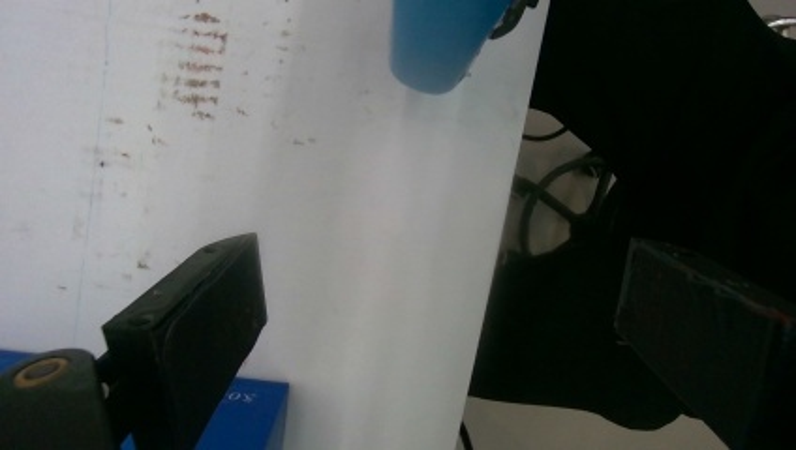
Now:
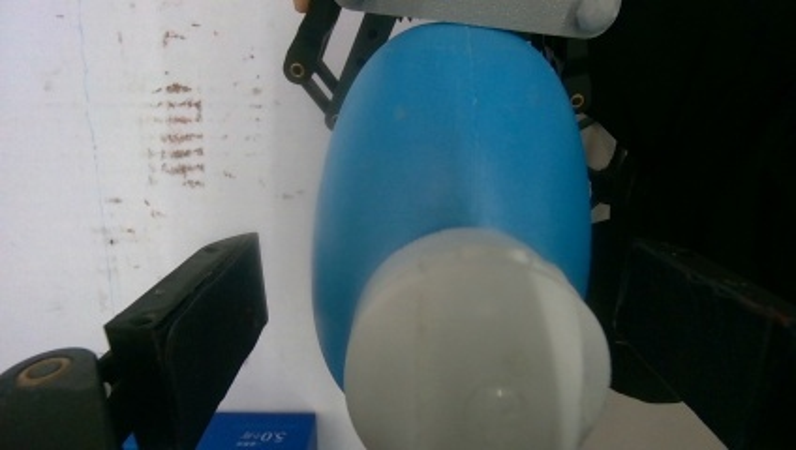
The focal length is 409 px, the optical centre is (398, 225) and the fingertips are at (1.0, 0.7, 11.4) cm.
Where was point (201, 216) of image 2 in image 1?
[205, 150]
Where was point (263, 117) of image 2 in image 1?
[287, 60]
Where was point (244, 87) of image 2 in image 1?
[274, 28]
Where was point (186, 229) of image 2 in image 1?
[186, 162]
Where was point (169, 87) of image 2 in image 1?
[198, 15]
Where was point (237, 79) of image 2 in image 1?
[268, 19]
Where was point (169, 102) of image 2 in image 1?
[195, 30]
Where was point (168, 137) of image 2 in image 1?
[186, 65]
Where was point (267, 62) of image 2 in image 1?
[301, 7]
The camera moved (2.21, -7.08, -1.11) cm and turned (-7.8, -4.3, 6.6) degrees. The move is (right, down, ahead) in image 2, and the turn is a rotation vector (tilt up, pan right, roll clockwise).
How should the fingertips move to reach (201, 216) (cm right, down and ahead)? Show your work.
In image 1: (205, 150)
Lens distortion: small
With the camera's turn undone = (205, 150) rotated by (7.8, 4.3, -6.6) degrees = (226, 116)
Disparity in y = 116 - 216 = -100 px
Pixels from centre = 116 - 225 = -109 px
Depth = (focal length * move down - pixels from centre * move ahead) / disparity = (409 * (-7.08) - (-109) * (-1.11)) / (-100) = (-2895.72 - 120.99) / (-100) = -3016.71 / (-100) = 30.2 cm
Right of the camera = (x - centre x) * depth / focal length = (201 - 398) * 30.2 / 409 = -14.5 cm
Down from the camera = (y - centre y) * depth / focal length = (216 - 225) * 30.2 / 409 = -0.7 cm
From the fingertips = (right, down, depth) - fingertips = (-14.5, -0.7, 30.2) - (1.0, 0.7, 11.4) = (-15.5, -1.4, 18.8) cm
If I closed now, would that point be between the fingertips? no
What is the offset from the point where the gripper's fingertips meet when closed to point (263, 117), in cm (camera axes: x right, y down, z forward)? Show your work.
In image 1: (287, 60)
Lens distortion: small
With the camera's turn undone = (287, 60) rotated by (7.8, 4.3, -6.6) degrees = (291, 8)
Disparity in y = 8 - 117 = -109 px
Pixels from centre = 8 - 225 = -217 px
Depth = (focal length * move down - pixels from centre * move ahead) / disparity = (409 * (-7.08) - (-217) * (-1.11)) / (-109) = (-2895.72 - 240.87) / (-109) = -3136.59 / (-109) = 28.8 cm
Right of the camera = (x - centre x) * depth / focal length = (263 - 398) * 28.8 / 409 = -9.5 cm
Down from the camera = (y - centre y) * depth / focal length = (117 - 225) * 28.8 / 409 = -7.6 cm
From the fingertips = (right, down, depth) - fingertips = (-9.5, -7.6, 28.8) - (1.0, 0.7, 11.4) = (-10.5, -8.3, 17.4) cm
If I closed now, would that point be between the fingertips? no
